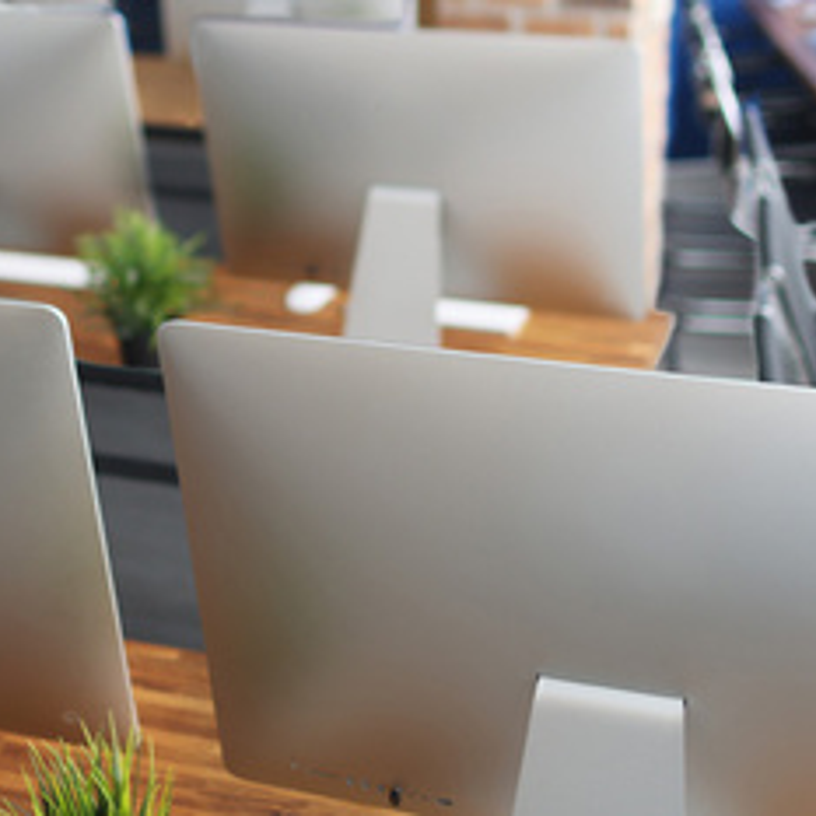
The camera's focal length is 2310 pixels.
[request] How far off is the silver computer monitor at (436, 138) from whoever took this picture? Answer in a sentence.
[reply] I'd say 2.73 m.
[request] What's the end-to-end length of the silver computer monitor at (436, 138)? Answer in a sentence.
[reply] I'd put the silver computer monitor at (436, 138) at 0.54 m.
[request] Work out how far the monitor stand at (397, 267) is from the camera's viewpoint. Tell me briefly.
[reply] Maybe 2.78 m.
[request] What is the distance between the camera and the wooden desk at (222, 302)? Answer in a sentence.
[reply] The wooden desk at (222, 302) sits about 3.20 m away.
